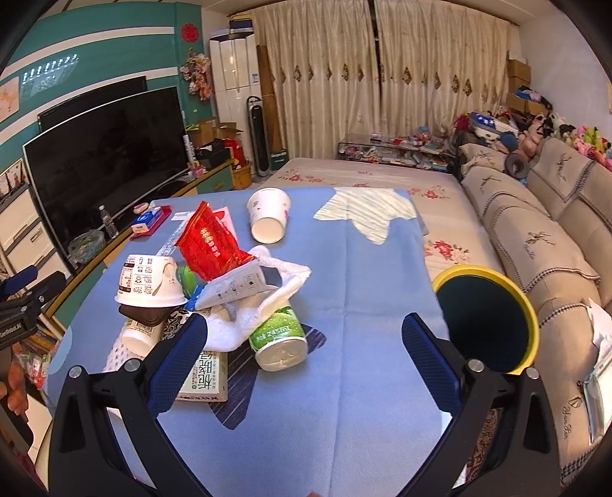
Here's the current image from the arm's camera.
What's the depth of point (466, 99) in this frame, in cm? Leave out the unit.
166
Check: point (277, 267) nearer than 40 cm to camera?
Yes.
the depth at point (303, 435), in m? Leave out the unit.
0.16
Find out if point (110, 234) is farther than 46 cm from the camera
Yes.
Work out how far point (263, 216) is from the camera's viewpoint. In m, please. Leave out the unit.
0.35
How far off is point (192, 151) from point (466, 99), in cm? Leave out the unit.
282
